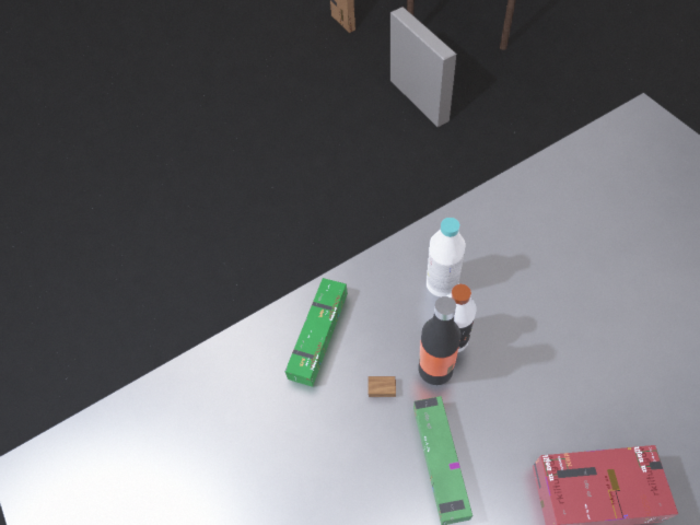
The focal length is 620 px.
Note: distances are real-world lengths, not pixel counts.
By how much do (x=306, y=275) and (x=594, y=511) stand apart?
1.250 metres

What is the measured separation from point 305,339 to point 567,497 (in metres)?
0.474

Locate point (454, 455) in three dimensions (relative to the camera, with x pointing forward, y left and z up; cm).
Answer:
(95.3, -16.1, -29.7)

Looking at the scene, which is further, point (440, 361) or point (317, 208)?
point (317, 208)

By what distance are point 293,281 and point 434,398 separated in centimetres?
103.4

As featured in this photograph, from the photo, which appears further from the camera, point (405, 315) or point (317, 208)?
point (317, 208)

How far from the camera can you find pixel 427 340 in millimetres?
939

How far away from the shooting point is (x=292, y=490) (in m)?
0.975

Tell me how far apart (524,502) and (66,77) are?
243.8cm

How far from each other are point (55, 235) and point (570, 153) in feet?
5.554

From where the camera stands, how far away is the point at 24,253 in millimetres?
2094

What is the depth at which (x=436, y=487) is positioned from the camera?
930 millimetres

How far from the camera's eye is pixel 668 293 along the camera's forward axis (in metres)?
1.120

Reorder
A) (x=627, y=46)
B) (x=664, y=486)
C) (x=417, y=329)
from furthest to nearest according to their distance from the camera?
(x=627, y=46) > (x=417, y=329) > (x=664, y=486)

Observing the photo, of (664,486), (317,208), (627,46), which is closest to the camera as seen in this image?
(664,486)

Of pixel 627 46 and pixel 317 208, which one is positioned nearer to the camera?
pixel 317 208

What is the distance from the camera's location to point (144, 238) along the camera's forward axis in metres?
2.097

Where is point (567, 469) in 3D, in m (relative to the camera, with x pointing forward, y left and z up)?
(0.905, -0.317, -0.303)

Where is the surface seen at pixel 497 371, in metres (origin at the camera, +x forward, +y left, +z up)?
(1.060, -0.251, -0.186)

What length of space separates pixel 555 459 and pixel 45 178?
204.7 cm

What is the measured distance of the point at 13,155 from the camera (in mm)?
2338

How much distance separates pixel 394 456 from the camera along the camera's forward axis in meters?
0.994

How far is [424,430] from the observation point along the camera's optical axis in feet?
3.203
